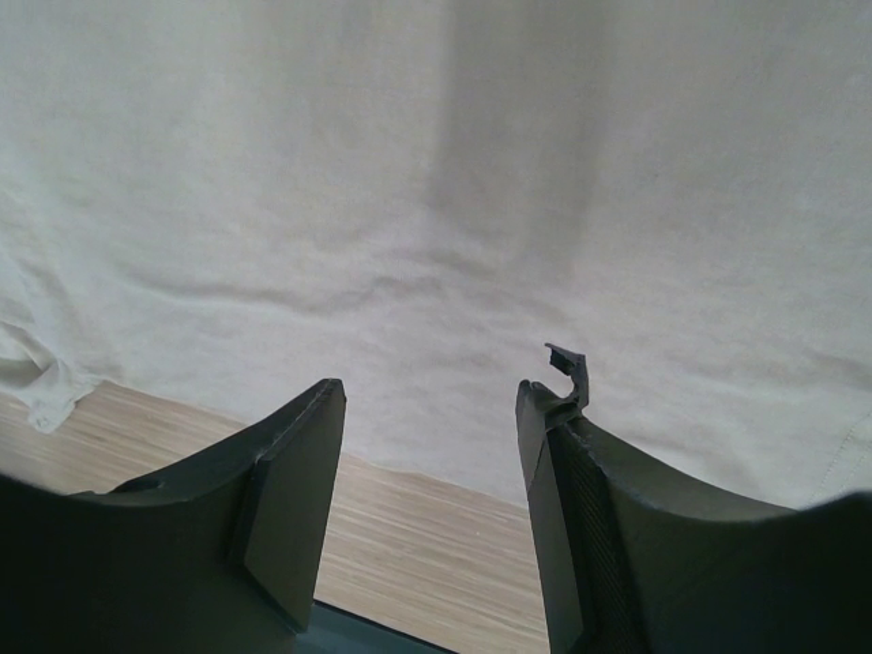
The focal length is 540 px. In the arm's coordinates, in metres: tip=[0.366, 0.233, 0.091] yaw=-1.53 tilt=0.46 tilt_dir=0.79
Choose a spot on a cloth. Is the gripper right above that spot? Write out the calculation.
Cloth: at (265, 198)
Where the gripper would land: (490, 281)
Gap right in the image: about -0.096 m
Gap up in the image: about 0.024 m
Image right, in the arm's axes = (cos(yaw), sin(yaw)) = (cos(-1.53), sin(-1.53)) = (0.041, -0.999)
Image up, in the arm's axes = (-sin(yaw), cos(yaw)) = (0.999, 0.041)
Move = gap right * image right + gap up * image up = -0.096 * (0.041, -0.999) + 0.024 * (0.999, 0.041) = (0.020, 0.097) m
Target = tip + move = (0.366, 0.233) + (0.020, 0.097) = (0.386, 0.330) m
Distance to move = sqrt(0.020^2 + 0.097^2) = 0.099 m
Lined up (within 0.02 m)? 0.099 >= 0.02, so no
